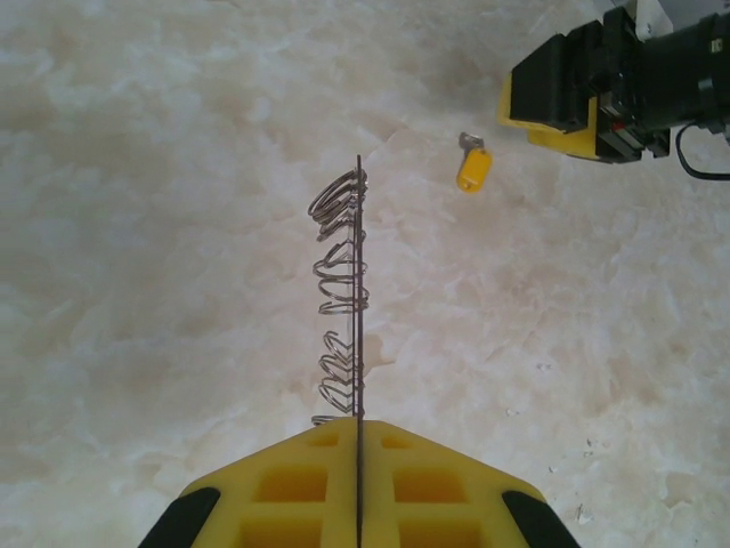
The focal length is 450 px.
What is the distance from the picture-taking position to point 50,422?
24.6 centimetres

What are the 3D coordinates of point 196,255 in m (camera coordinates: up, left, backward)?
(0.015, 0.108, -0.300)

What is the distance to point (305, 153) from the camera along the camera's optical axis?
0.35 metres

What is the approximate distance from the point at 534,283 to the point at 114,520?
1.153 ft

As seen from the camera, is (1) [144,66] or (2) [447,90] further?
(2) [447,90]

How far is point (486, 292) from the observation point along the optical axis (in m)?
0.38

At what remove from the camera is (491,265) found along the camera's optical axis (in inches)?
15.15

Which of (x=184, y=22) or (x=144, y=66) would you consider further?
(x=184, y=22)

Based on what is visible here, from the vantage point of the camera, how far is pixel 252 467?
0.07 m

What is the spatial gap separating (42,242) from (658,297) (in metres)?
0.53

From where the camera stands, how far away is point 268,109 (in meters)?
0.35

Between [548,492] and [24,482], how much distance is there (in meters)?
0.34

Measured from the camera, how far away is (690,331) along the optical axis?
1.476 ft

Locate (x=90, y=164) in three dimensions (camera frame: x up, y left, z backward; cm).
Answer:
(7.4, 17.5, -29.2)

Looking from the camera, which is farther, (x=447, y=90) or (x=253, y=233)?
(x=447, y=90)

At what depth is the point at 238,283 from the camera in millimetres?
305

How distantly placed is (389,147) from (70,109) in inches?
9.29

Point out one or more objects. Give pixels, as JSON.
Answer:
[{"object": "keyring", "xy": [473, 170]}]
